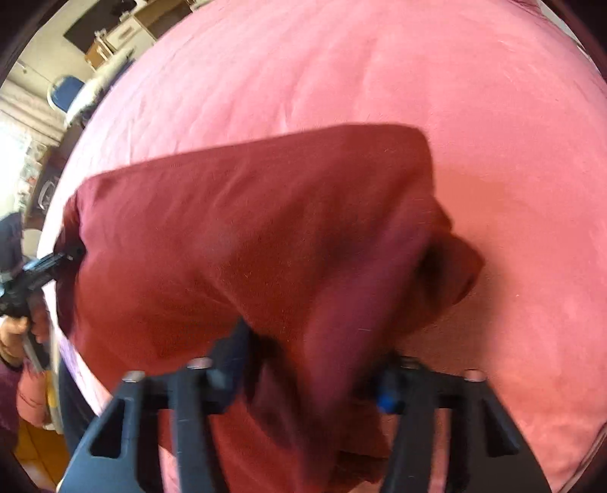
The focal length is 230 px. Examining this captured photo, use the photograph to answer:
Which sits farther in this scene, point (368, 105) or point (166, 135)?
point (166, 135)

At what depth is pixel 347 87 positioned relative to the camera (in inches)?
8.04

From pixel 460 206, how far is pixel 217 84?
14.11 inches

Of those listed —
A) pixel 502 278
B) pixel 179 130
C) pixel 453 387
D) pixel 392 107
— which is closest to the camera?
pixel 453 387

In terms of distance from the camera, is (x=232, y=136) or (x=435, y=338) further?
(x=232, y=136)

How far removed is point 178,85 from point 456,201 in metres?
0.491

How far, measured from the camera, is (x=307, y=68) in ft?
0.744

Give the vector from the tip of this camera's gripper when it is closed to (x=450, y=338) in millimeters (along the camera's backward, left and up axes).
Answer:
(-8, -104, -23)

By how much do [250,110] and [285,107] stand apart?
4.5cm

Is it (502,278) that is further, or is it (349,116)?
(349,116)

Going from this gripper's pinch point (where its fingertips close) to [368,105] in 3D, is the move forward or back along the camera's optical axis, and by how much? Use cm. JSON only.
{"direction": "forward", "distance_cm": 6.3}

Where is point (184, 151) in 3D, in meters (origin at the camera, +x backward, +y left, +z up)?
(-0.249, 0.150, 0.132)

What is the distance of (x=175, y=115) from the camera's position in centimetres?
28.2

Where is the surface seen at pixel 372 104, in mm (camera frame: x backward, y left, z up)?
(-192, -69, 151)

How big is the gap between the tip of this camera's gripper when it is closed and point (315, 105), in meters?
0.208

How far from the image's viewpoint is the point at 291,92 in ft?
0.728

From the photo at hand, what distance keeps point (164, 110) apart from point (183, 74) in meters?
0.119

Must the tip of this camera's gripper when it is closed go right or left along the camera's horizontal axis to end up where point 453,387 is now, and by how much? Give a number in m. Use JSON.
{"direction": "right", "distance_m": 0.048}

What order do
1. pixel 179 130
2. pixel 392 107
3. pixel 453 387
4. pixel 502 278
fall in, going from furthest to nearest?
pixel 179 130 > pixel 392 107 > pixel 502 278 > pixel 453 387

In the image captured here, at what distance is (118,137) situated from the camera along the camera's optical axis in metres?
0.353

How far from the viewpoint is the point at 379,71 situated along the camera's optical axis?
0.199 metres

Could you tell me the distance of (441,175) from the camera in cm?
16.0

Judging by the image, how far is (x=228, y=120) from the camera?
0.238 metres

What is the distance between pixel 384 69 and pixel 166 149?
0.302 meters

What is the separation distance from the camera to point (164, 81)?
353 millimetres

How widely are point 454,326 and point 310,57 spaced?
34.4 cm

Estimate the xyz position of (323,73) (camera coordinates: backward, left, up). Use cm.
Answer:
(-21.8, -2.5, 21.8)
